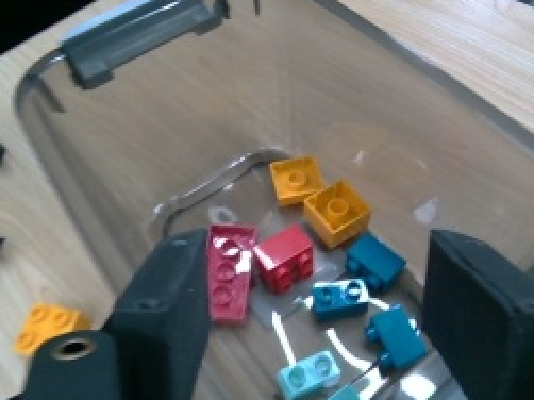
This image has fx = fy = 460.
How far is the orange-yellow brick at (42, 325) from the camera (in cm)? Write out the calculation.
Actual size ~ 3.5 cm
Edge pixels: (18, 336), (74, 311)
Size in the image = sqrt((74 - 18)**2 + (336 - 311)**2) = 61 px
Depth = focal length * actual size / size in the image = 460 * 3.5 / 61 = 26.4 cm
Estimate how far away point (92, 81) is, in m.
0.25
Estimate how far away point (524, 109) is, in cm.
36.0
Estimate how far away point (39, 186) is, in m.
0.36
